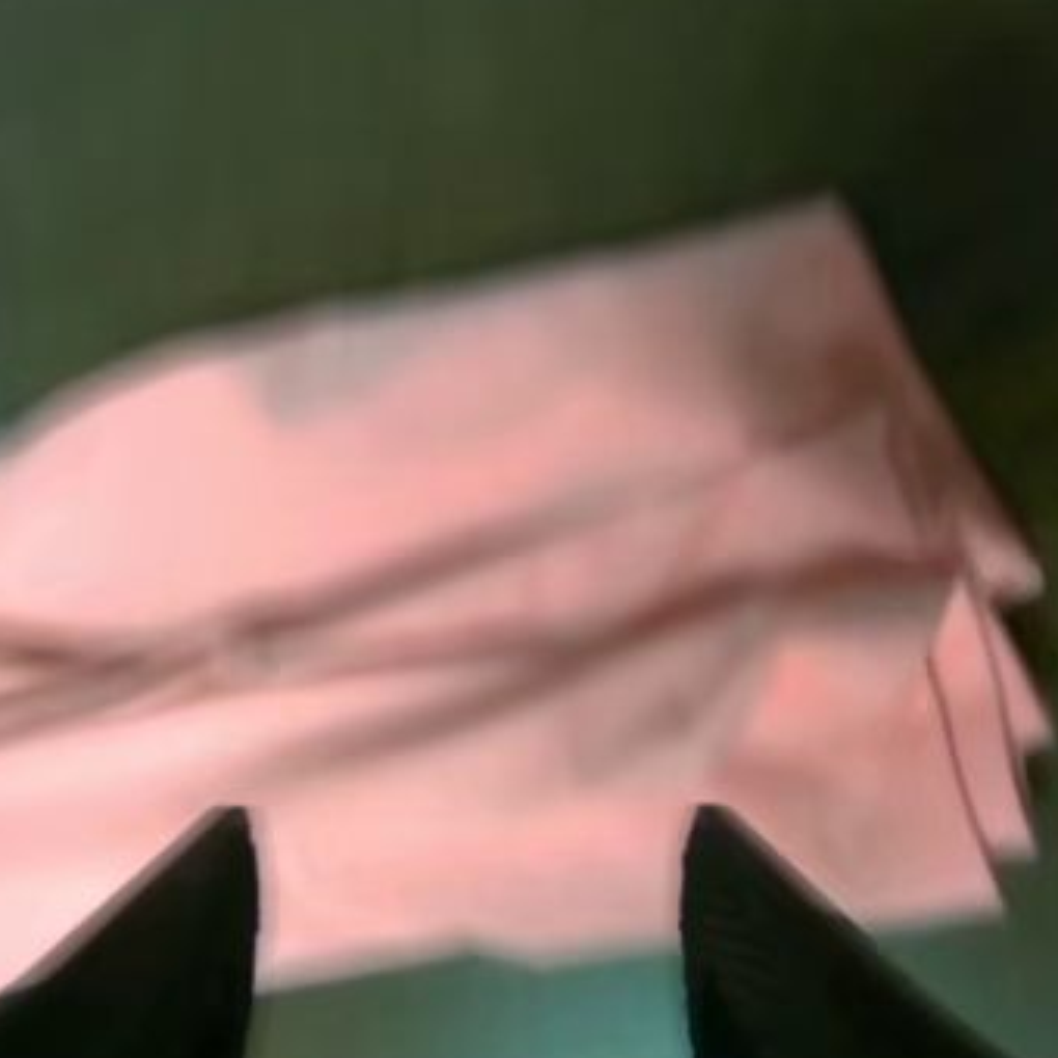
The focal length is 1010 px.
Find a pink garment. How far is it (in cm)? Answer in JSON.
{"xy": [518, 564], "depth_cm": 23.4}
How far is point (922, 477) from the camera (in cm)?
20.4
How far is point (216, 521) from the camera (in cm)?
26.5
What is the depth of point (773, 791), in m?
0.213
